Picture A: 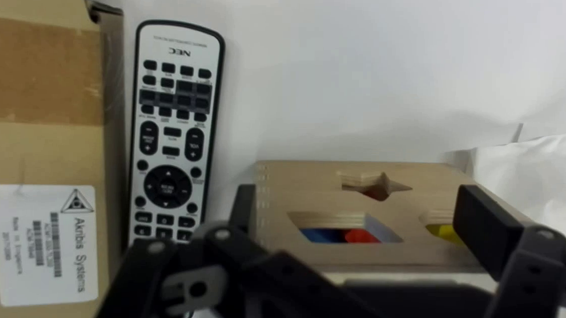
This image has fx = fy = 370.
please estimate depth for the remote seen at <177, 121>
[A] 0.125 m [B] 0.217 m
B
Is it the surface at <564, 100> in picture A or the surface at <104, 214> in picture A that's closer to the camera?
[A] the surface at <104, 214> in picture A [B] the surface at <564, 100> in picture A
A
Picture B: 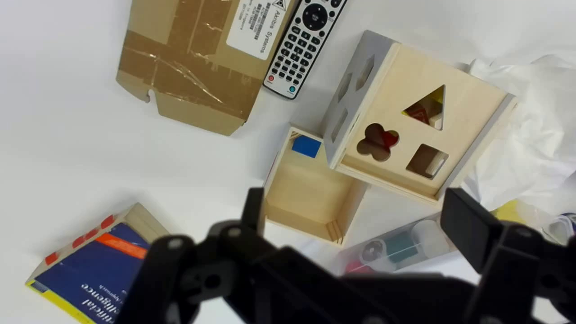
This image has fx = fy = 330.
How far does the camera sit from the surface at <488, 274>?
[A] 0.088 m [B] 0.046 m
A
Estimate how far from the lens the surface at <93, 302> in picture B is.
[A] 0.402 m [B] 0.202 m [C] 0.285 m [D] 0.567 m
D
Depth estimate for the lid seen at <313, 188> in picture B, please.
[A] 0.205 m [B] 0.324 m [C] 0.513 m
C
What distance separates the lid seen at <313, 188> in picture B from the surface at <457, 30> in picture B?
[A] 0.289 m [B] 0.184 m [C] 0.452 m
A
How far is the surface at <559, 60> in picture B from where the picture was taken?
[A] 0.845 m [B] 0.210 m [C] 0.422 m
C
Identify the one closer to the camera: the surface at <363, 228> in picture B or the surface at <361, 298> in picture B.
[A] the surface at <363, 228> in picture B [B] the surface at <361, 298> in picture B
B
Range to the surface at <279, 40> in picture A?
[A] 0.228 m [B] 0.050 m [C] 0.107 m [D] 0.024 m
A
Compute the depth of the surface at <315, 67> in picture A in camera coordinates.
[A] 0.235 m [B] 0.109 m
A
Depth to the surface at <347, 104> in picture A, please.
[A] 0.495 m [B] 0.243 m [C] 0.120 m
B
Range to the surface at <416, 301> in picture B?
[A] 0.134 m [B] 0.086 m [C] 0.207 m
B
